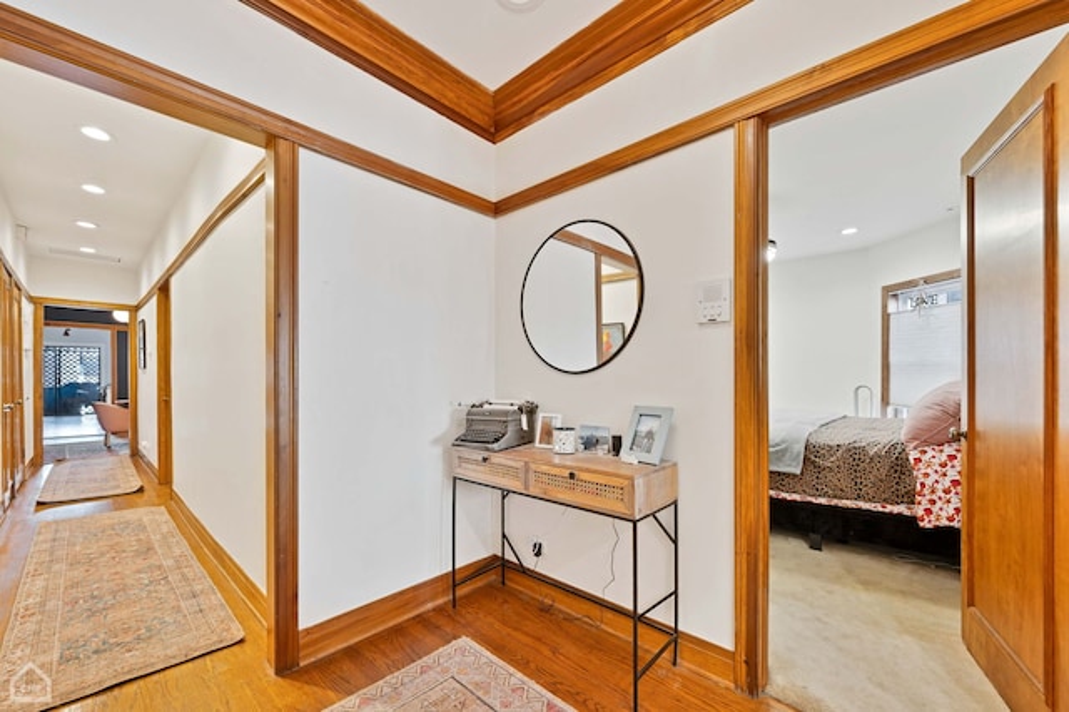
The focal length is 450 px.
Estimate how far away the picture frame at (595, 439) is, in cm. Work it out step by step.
Endpoints: (577, 438), (611, 438)
Physical size ≈ 15.8 cm
Size in pixels = 611 − 577 = 34 px
Depth = focal length × physical size / size in pixels = 450 × 15.8 / 34 = 209.1 cm
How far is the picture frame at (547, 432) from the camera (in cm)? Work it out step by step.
Endpoints: (548, 412), (548, 448)
Physical size ≈ 18.3 cm
Size in pixels = 448 − 412 = 36 px
Depth = focal length × physical size / size in pixels = 450 × 18.3 / 36 = 228.8 cm
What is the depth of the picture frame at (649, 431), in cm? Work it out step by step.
Endpoints: (654, 406), (640, 463)
Physical size ≈ 24.4 cm
Size in pixels = √((654 − 640)² + (463 − 406)²) = 59 px
Depth = focal length × physical size / size in pixels = 450 × 24.4 / 59 = 186.1 cm
